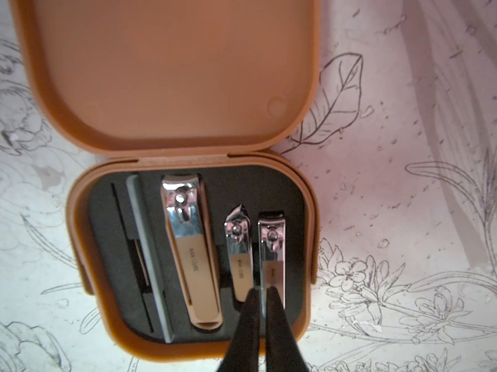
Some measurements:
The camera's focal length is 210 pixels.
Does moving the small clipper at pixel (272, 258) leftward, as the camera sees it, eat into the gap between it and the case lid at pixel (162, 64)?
yes
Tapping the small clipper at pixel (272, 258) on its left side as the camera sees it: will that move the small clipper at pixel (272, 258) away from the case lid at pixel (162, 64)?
yes
